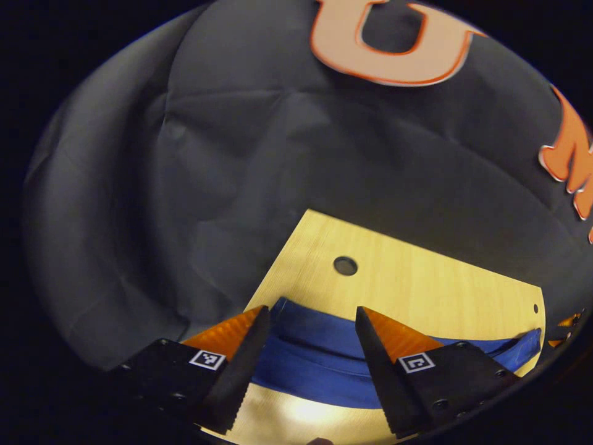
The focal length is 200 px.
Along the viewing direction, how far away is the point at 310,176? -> That's 0.455 m.
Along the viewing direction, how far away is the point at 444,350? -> That's 0.056 m.
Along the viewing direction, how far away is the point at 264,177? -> That's 0.476 m.
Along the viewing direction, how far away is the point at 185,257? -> That's 0.603 m.
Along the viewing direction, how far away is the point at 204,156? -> That's 0.419 m.
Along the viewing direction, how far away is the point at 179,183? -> That's 0.447 m.
